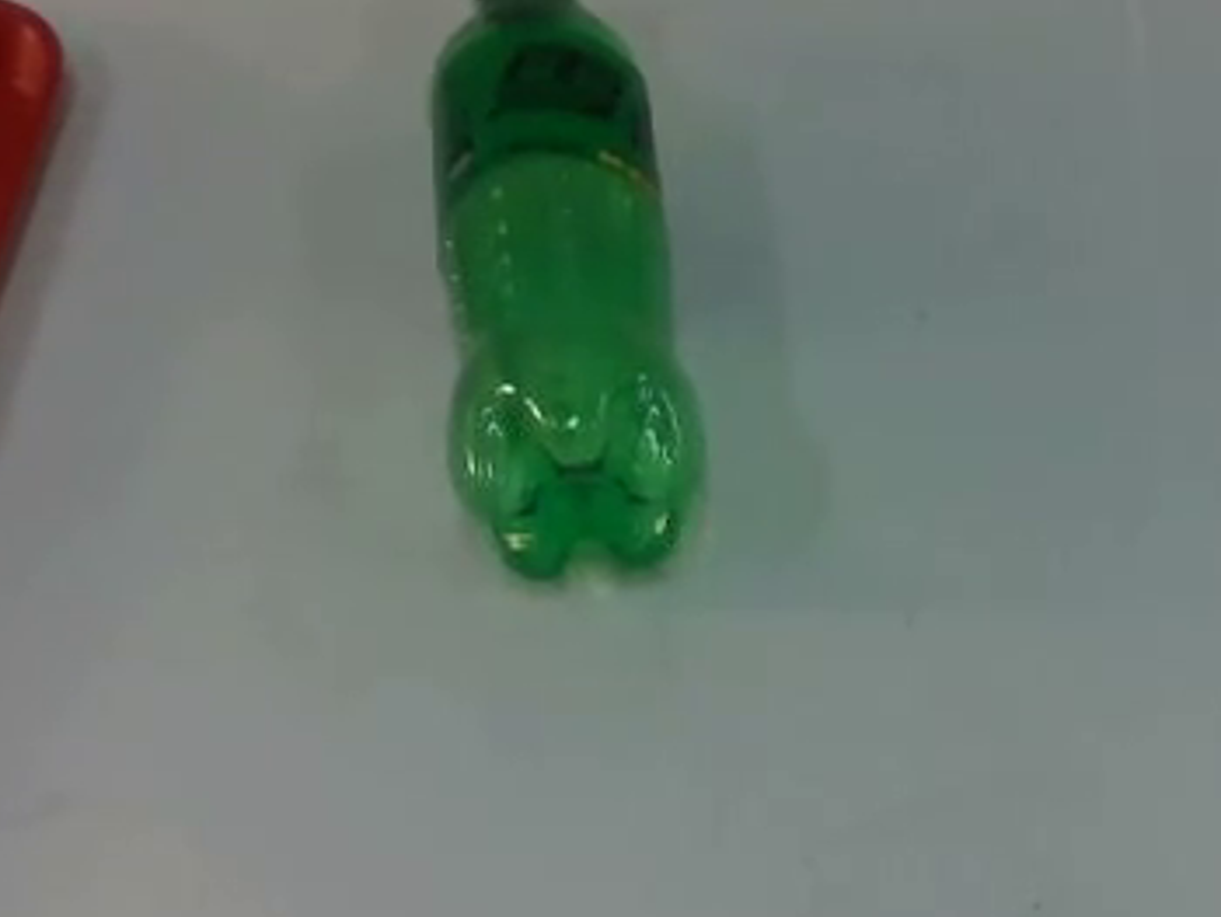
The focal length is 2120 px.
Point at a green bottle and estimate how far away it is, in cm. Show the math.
Location: (577, 441)
Edge pixels: (440, 252), (663, 240)
Size in pixels = sqrt((663 - 440)^2 + (252 - 240)^2) = 223 px
Real size: about 5.7 cm
Depth = focal length * real size / size in pixels = 2120 * 5.7 / 223 = 54.2 cm
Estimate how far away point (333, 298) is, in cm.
59.4
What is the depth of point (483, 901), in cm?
46.2
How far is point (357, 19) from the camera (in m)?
0.682
